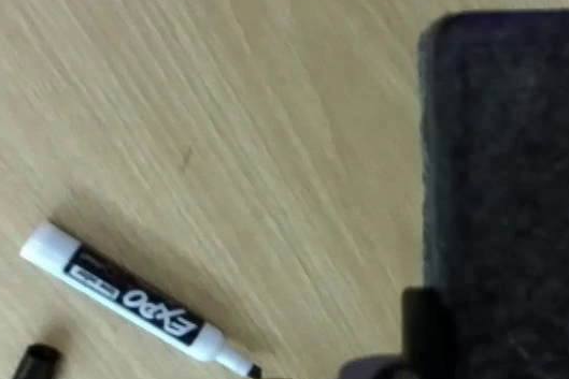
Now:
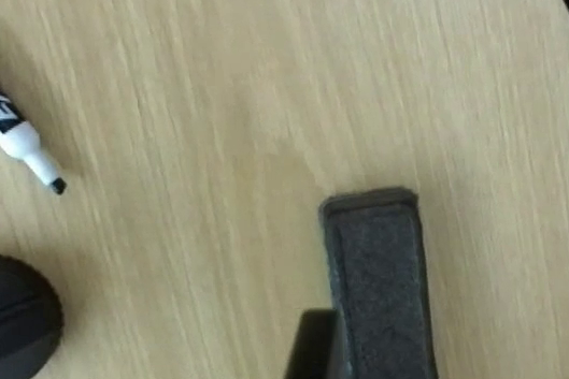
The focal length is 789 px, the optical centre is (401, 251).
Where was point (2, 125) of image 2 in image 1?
[185, 338]
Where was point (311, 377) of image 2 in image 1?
on the gripper
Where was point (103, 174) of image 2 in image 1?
[290, 342]
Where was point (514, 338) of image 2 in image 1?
out of view
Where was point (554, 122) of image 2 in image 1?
out of view
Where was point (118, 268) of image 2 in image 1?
out of view
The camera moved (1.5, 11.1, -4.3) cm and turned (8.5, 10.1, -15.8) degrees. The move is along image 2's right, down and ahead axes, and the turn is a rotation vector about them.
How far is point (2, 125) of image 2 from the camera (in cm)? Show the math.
In image 1: (185, 338)
Lens distortion: small
Without the rotation = (185, 338) rotated by (-8.5, -10.1, 15.8) degrees = (-14, 379)
Disparity in y = 379 - 125 = 254 px
Pixels from centre = 379 - 251 = 128 px
Depth = (focal length × move down - pixels from centre × move ahead) / disparity = (789 × 11.1 - 128 × (-4.3)) / 254 = (8757.9 - (-550.4)) / 254 = 9308.3 / 254 = 36.6 cm
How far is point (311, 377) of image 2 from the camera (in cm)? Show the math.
In image 1: it moves with the camera, so can't triangulate
Depth ≈ 12.9 cm
